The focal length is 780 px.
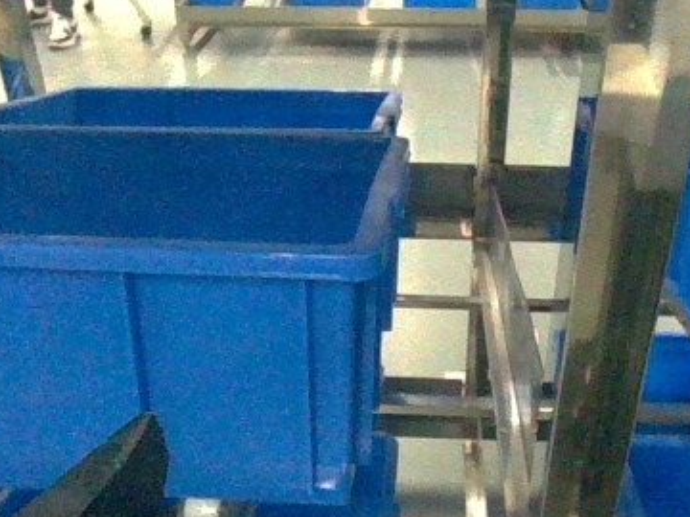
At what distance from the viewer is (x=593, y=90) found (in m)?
0.286

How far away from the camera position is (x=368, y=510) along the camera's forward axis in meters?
0.904

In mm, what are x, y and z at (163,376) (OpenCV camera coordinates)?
(-105, 69, 468)

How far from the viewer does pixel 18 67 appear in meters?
1.077

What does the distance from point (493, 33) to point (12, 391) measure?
0.730 m

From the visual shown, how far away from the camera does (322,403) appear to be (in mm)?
461

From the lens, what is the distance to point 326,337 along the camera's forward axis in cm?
44.2

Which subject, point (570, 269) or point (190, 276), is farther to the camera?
point (190, 276)

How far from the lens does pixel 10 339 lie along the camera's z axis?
1.553ft

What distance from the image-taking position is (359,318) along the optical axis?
17.52 inches

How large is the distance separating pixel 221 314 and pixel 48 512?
1.189 ft

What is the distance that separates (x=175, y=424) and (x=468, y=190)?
707mm

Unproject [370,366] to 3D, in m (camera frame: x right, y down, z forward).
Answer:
(0.016, 0.065, 0.467)

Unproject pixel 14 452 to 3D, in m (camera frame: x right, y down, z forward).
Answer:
(-0.204, 0.121, 0.506)

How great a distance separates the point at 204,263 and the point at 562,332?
0.633ft

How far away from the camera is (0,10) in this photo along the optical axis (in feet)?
3.389

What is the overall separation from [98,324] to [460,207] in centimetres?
71.7

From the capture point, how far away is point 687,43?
25.6 cm

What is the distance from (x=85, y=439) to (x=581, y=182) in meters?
0.343

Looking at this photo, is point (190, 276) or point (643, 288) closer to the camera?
point (643, 288)
